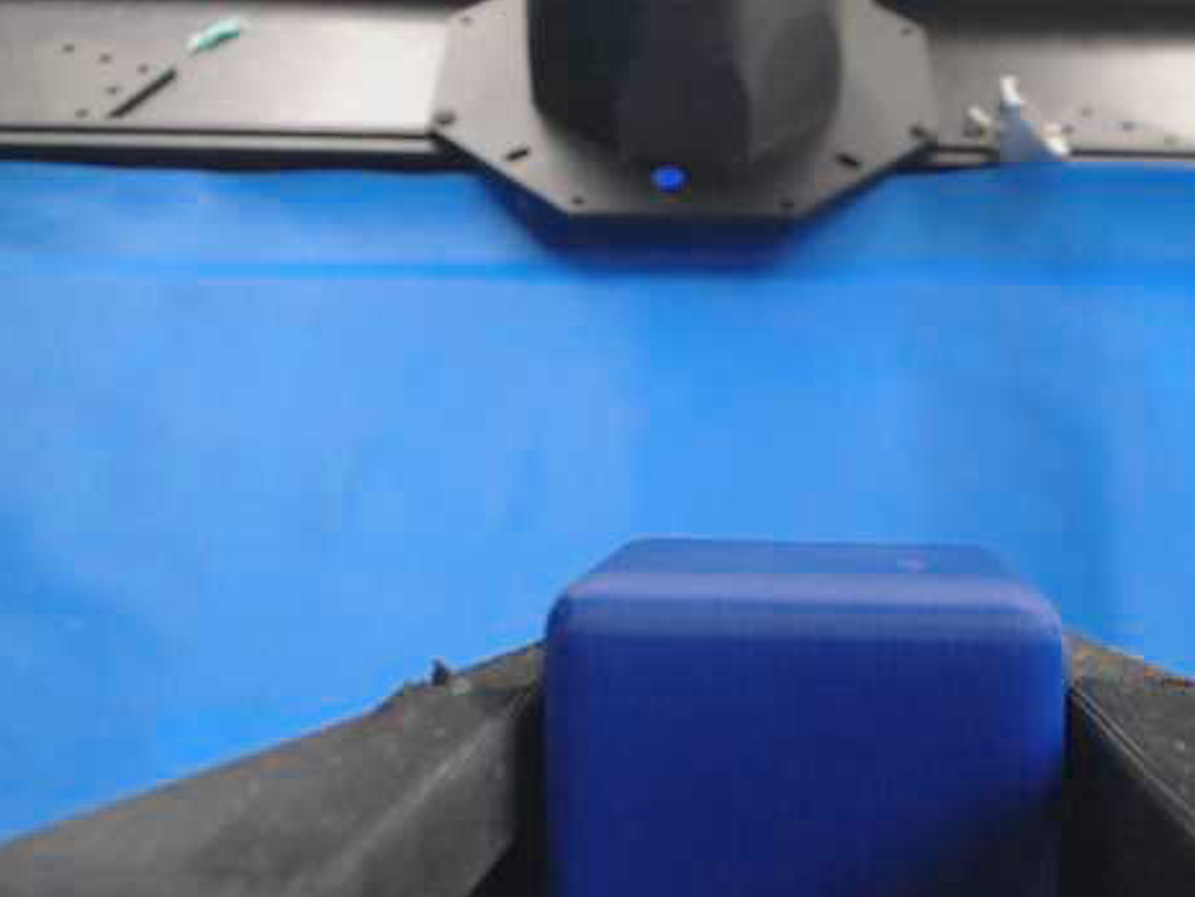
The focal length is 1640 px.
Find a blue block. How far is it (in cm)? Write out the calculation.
Location: (803, 798)
Edges: (544, 796), (1058, 802)
Span in pixels = sqrt((1058 - 544)**2 + (802 - 796)**2) = 514 px
Actual span ~ 4.2 cm
Distance from the camera = focal length * actual span / span in pixels = 1640 * 4.2 / 514 = 13.4 cm
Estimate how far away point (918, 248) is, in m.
0.634
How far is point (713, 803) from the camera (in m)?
0.134
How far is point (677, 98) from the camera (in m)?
0.612
